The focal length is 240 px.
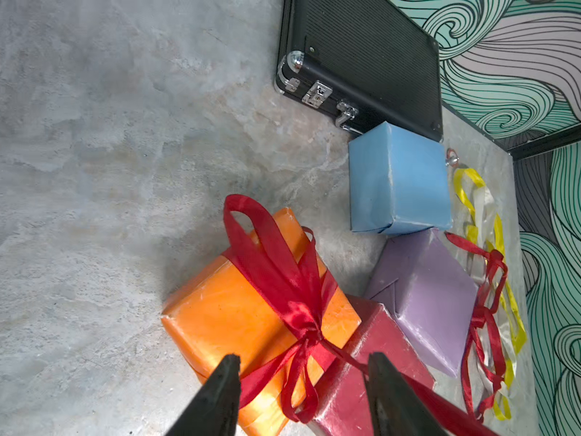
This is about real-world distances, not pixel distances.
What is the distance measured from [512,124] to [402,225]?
60.9 cm

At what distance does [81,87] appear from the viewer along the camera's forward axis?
0.247 meters

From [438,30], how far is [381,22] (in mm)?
163

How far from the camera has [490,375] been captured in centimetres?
43.6

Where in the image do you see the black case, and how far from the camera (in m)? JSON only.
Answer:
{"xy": [367, 64], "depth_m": 0.345}

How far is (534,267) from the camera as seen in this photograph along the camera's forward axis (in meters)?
0.632

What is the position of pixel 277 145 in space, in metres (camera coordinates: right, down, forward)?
(-0.017, -0.092, 0.334)

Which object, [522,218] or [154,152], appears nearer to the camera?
[154,152]

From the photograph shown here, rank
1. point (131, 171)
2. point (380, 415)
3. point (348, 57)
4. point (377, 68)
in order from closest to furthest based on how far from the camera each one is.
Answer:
point (380, 415), point (131, 171), point (348, 57), point (377, 68)

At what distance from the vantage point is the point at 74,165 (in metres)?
0.234

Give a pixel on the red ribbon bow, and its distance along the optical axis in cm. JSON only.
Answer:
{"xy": [291, 287], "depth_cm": 21.1}

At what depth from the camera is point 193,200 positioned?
0.898ft

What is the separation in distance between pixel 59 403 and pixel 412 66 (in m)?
0.573

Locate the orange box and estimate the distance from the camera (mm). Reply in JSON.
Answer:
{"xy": [223, 313], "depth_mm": 193}

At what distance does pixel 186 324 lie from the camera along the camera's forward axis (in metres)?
0.182

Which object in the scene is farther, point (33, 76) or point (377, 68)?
point (377, 68)

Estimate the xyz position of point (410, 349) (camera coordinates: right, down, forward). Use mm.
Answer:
(142, 145, 278)

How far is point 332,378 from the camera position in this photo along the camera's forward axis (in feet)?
0.765

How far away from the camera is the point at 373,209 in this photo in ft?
1.070

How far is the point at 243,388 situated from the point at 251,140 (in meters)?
0.252
